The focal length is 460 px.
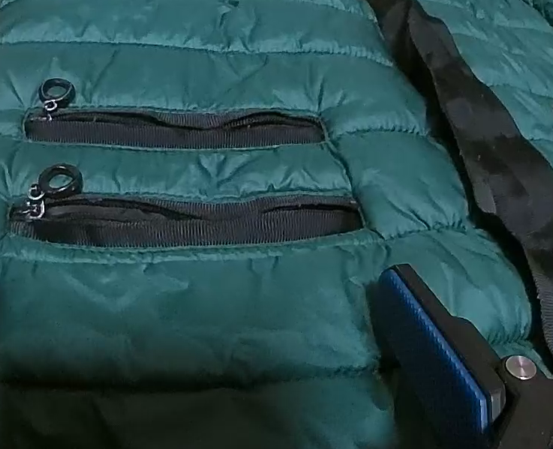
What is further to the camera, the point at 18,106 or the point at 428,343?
the point at 18,106

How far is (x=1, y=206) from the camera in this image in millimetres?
124

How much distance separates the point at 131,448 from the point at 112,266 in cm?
5.1

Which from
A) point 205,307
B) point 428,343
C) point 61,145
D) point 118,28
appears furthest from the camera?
point 118,28

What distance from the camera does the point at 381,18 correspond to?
237mm

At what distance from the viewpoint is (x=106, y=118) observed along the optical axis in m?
0.15

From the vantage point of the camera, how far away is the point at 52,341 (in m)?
0.10

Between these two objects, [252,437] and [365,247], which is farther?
[365,247]

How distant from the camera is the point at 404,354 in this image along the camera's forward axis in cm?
10.6

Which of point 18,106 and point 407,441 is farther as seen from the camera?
point 18,106

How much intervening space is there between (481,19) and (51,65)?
0.958 ft

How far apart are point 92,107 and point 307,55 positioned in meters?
0.10

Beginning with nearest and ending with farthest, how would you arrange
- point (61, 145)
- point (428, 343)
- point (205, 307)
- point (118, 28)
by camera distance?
point (428, 343), point (205, 307), point (61, 145), point (118, 28)

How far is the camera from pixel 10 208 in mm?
124

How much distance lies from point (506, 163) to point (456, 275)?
7.8 centimetres

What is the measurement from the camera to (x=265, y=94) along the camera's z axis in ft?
0.58

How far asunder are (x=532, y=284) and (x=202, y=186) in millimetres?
118

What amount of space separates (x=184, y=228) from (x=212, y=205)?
0.01 metres

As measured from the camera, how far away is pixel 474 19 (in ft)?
0.92

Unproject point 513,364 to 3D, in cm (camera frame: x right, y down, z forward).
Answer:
(4.8, 2.9, 8.1)

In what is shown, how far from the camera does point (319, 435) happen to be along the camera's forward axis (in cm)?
10.5

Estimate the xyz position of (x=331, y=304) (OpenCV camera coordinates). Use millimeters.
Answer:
(16, 22, 128)

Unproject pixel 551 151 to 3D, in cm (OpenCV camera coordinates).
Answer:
(14.0, -2.9, 20.1)
